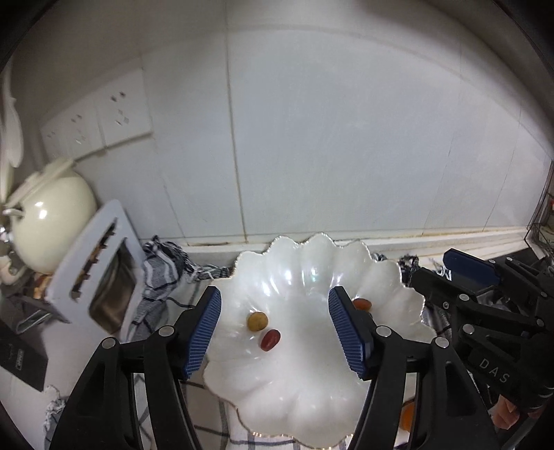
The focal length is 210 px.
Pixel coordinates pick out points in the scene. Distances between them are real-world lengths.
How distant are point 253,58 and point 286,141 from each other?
0.369 ft

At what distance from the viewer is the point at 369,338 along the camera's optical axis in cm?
7.0

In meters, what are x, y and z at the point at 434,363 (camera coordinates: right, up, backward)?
(0.057, -0.046, -0.050)

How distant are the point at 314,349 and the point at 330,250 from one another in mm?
149

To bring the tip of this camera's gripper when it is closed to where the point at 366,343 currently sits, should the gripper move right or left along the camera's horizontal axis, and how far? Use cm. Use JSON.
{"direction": "right", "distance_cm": 3.5}

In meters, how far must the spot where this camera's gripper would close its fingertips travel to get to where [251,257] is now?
0.165

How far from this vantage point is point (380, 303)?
27.2cm

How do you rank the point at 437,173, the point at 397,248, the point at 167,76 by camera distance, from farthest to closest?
the point at 397,248 > the point at 437,173 > the point at 167,76

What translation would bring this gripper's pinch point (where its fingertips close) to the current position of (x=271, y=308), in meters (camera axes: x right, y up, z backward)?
(-0.003, -0.068, -0.156)

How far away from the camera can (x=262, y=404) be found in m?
0.173

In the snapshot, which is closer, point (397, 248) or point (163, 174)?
point (163, 174)

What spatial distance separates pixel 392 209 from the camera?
0.313 metres

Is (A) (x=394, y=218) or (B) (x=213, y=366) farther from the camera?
(A) (x=394, y=218)

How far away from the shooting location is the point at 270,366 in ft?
0.741

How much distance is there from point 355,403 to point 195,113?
39.4 cm

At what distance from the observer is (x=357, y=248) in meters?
0.305

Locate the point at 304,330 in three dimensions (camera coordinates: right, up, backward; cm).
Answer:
(4.1, -12.9, -26.6)

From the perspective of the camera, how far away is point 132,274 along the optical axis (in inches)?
11.98

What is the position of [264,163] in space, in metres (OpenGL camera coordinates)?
(-0.013, 0.092, -0.262)

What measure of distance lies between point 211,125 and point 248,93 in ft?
0.193

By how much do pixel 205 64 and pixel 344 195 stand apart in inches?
10.04

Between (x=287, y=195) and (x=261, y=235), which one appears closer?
(x=287, y=195)

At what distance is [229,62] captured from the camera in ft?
0.573

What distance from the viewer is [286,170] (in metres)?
0.270

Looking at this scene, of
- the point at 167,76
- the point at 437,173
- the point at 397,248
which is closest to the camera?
the point at 167,76

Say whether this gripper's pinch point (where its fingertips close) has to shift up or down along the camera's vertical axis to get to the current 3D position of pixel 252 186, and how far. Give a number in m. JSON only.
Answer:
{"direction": "up", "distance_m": 0.102}

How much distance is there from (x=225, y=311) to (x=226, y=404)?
0.122 metres
